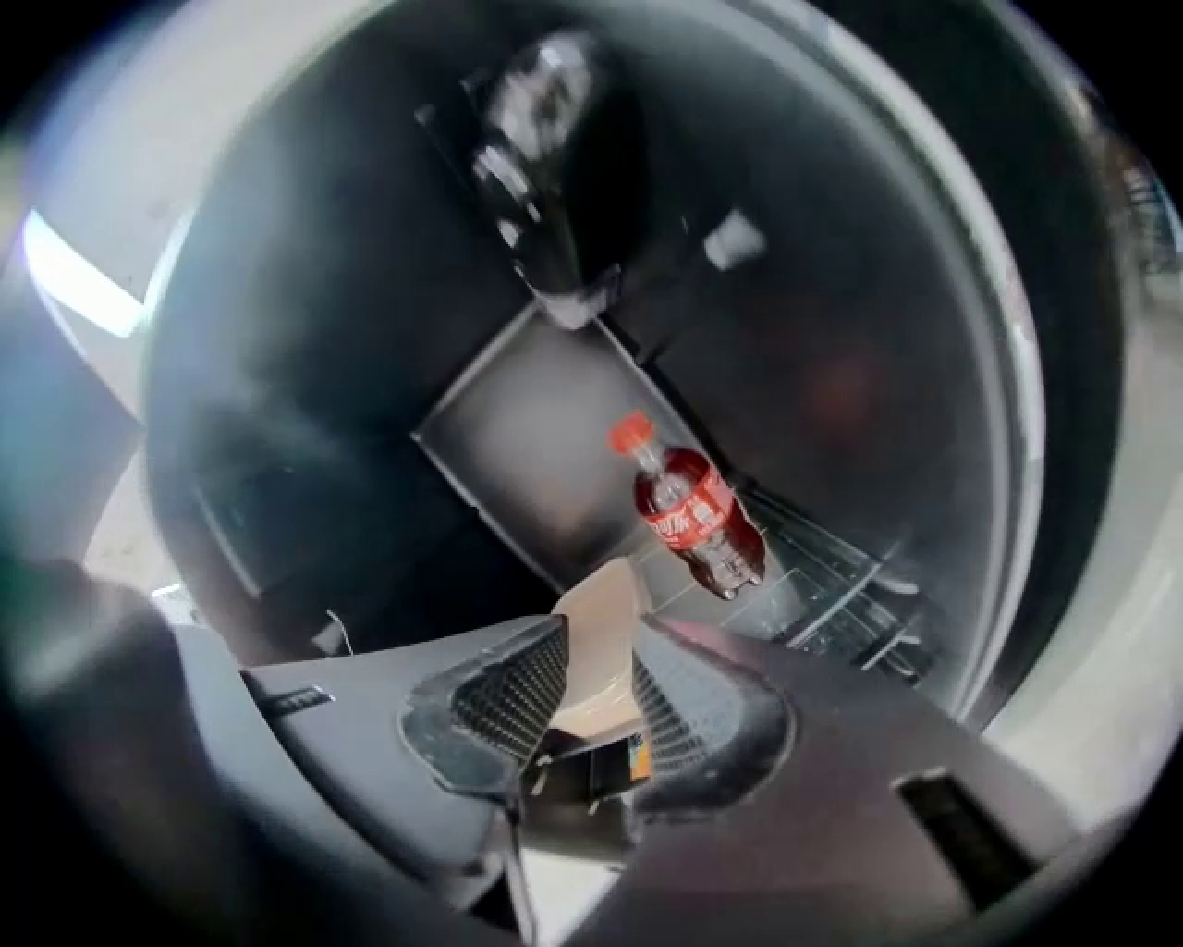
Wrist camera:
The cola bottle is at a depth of eighteen centimetres.
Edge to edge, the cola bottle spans six centimetres.
